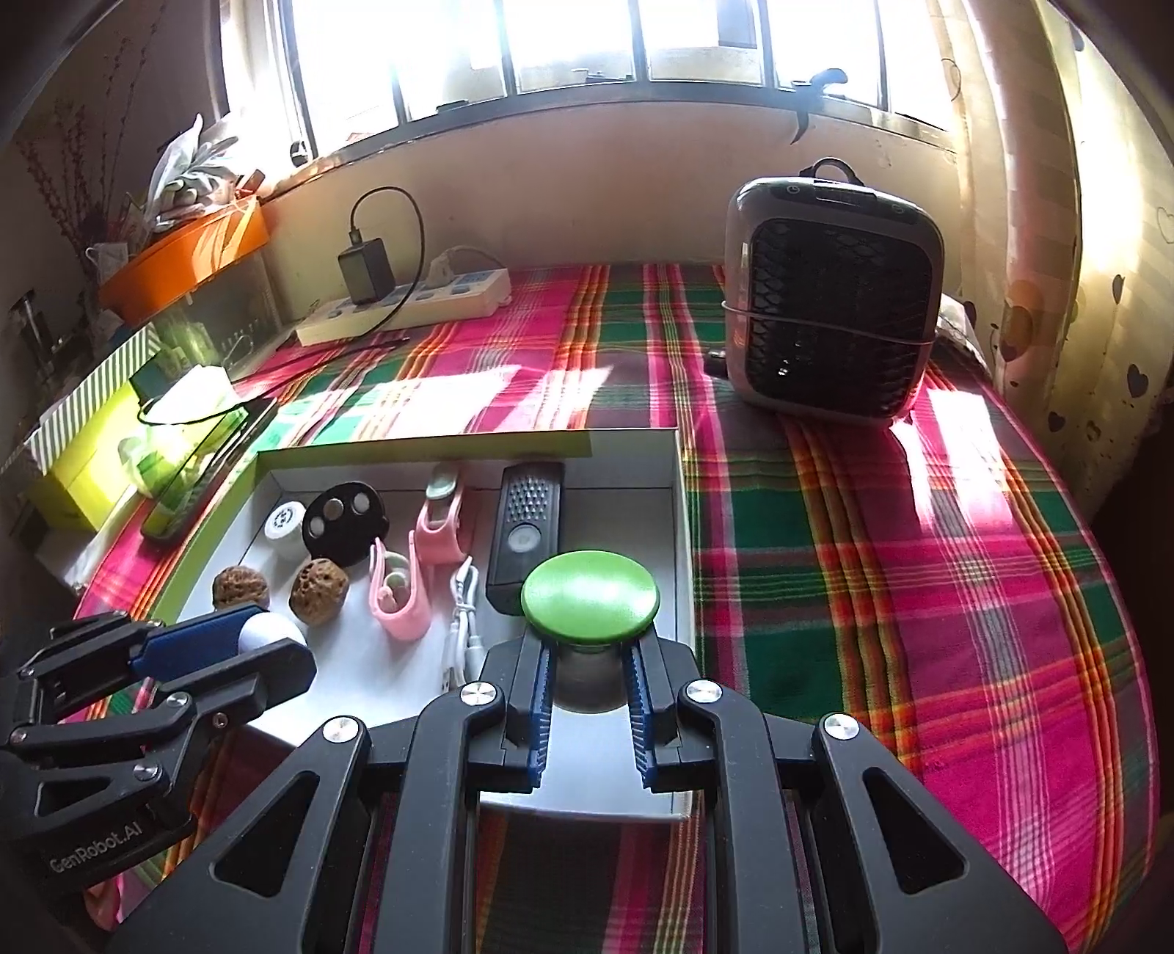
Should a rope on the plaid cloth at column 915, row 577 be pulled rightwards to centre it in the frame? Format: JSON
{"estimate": "no"}
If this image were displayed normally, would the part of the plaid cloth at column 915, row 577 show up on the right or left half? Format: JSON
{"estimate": "right"}
